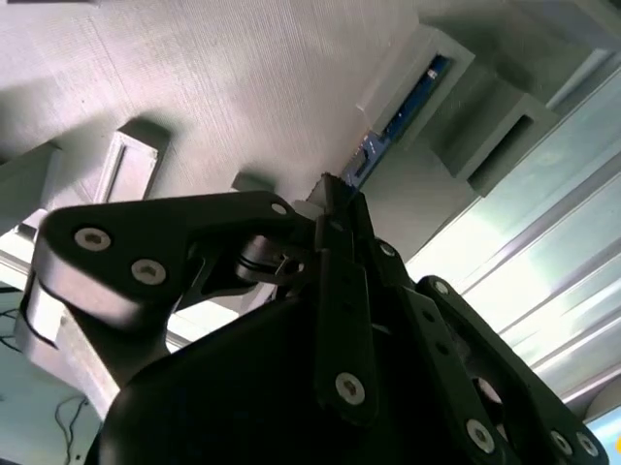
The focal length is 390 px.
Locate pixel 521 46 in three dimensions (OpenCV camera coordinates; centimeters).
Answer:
(7.5, -6.5, 13.4)

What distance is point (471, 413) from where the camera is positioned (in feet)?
0.237

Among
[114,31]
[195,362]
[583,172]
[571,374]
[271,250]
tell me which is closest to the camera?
[195,362]

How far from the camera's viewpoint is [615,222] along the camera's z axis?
0.581 ft

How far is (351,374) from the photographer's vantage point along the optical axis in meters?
0.070

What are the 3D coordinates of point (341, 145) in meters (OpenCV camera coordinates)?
(0.013, -0.034, 0.155)

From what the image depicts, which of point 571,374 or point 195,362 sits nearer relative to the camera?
point 195,362

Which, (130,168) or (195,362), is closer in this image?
(195,362)

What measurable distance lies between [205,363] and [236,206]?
0.168ft

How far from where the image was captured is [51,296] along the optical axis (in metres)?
0.071

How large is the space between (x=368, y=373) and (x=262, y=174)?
0.108 m

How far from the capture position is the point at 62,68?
0.142 m

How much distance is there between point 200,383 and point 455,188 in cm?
13.6

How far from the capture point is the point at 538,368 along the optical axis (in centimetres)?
23.2

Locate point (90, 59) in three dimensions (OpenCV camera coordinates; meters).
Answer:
(-0.080, -0.063, 0.140)

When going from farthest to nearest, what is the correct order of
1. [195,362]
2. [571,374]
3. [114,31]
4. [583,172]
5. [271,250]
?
1. [571,374]
2. [583,172]
3. [114,31]
4. [271,250]
5. [195,362]

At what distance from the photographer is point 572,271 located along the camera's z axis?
0.193 m

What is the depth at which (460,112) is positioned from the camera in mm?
146

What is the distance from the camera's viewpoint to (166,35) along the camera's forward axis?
135 millimetres

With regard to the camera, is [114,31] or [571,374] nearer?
[114,31]

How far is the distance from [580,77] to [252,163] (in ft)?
0.430

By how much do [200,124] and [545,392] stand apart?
143 mm

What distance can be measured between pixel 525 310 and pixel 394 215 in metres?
0.101
